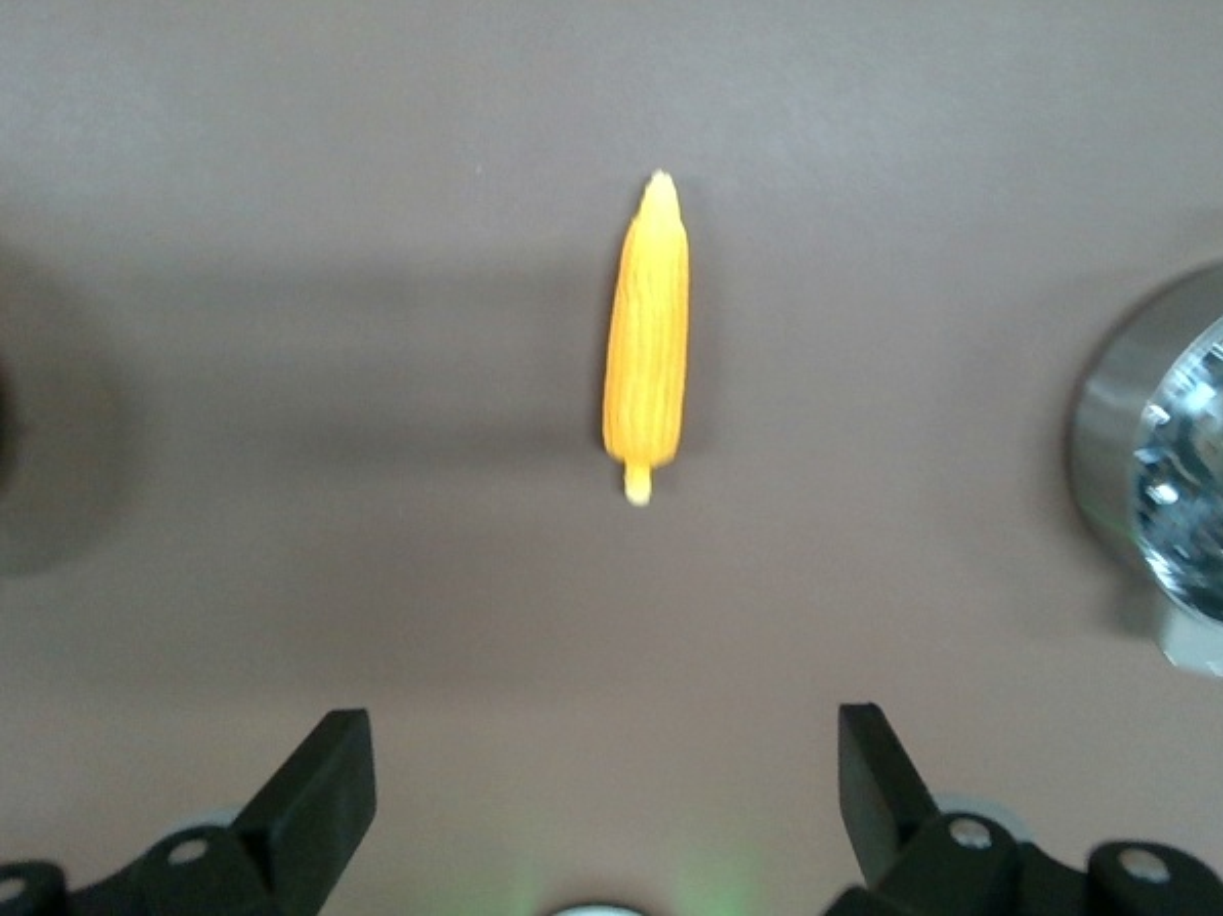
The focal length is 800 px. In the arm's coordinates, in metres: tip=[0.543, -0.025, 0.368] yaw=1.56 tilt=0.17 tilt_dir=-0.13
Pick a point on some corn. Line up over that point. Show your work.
Corn: at (648, 322)
Where the gripper would land: (647, 368)
Error right in the picture: about 0.001 m
Error up in the picture: about 0.027 m
Picture right, in the arm's axes = (cos(yaw), sin(yaw)) = (cos(1.56), sin(1.56)) = (0.011, 1.000)
Picture up, in the arm's axes = (-sin(yaw), cos(yaw)) = (-1.000, 0.011)
Move = error right * picture right + error up * picture up = 0.001 * (0.011, 1.000) + 0.027 * (-1.000, 0.011) = (-0.027, 0.001) m
New position = tip + move = (0.543, -0.025) + (-0.027, 0.001) = (0.516, -0.024) m
Length of the move = sqrt((-0.027)^2 + 0.001^2) = 0.027 m
Lined up already (within 0.02 m)? 0.027 >= 0.02, so no
